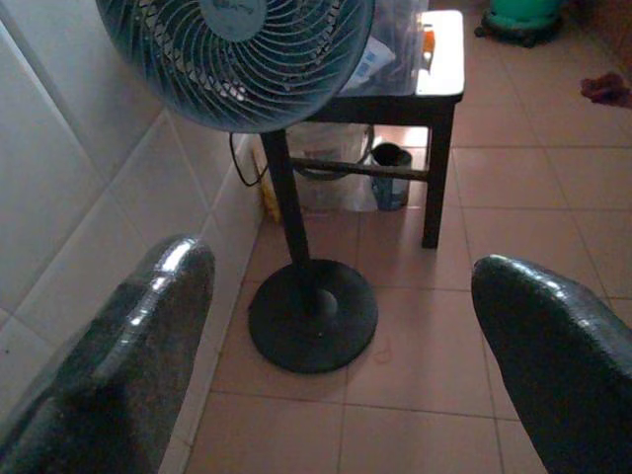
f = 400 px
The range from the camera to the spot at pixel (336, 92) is 0.40 m.
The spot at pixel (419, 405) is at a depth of 0.78 m.
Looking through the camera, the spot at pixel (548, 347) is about 0.07 m away.
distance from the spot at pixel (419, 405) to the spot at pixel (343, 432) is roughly 0.16 m
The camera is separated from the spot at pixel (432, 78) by 0.74 m.
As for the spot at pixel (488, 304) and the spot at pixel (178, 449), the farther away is the spot at pixel (178, 449).
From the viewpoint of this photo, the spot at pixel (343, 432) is 0.77 m away.
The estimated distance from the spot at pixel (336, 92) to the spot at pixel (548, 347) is 0.36 m.
